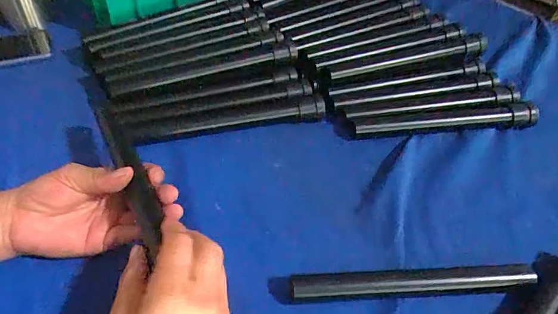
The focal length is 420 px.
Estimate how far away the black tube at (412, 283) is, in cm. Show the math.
Edges: (291, 287), (537, 274)
Physical size ≈ 22.5 cm
Size in pixels = √((537 − 291)² + (287 − 274)²) = 246 px
Depth = focal length × physical size / size in pixels = 420 × 22.5 / 246 = 38.4 cm
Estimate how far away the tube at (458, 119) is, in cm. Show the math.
Edges: (354, 123), (539, 113)
Physical size ≈ 24.5 cm
Size in pixels = √((539 − 354)² + (123 − 113)²) = 185 px
Depth = focal length × physical size / size in pixels = 420 × 24.5 / 185 = 55.6 cm
